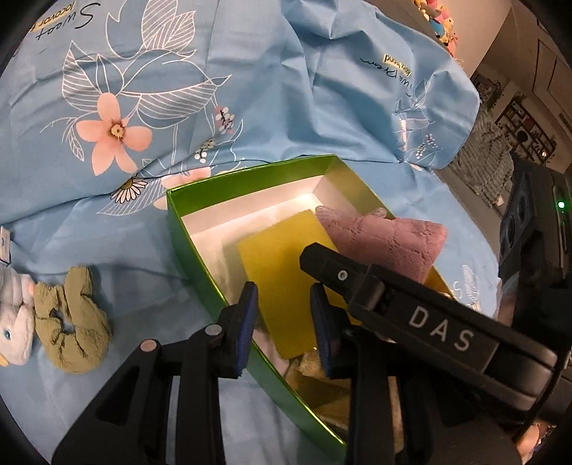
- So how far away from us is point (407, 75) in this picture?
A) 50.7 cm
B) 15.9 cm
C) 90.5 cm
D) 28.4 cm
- D)
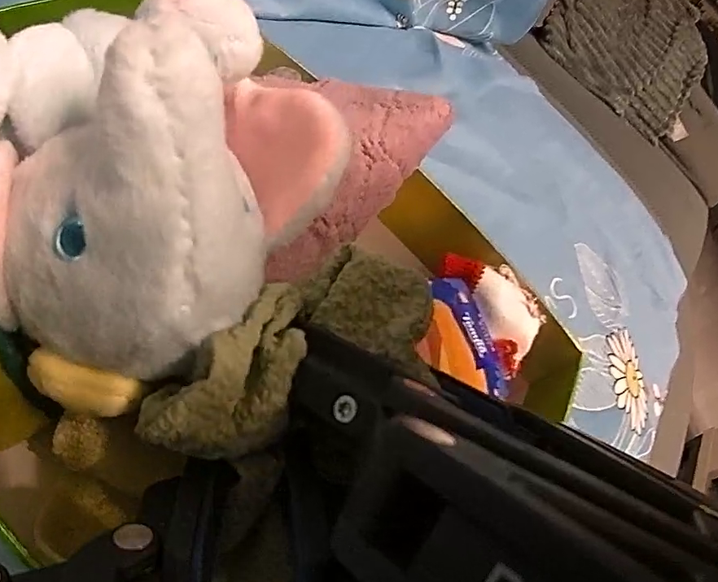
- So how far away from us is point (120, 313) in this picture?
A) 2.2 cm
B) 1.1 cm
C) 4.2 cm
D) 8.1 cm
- D)
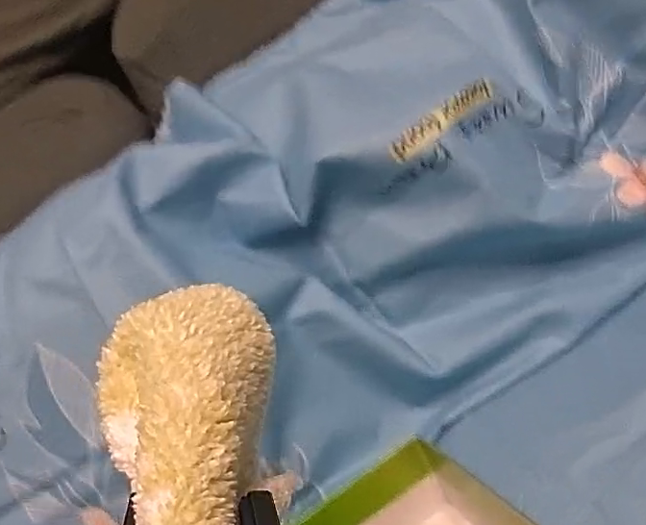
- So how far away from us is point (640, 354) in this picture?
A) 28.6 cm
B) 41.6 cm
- B)
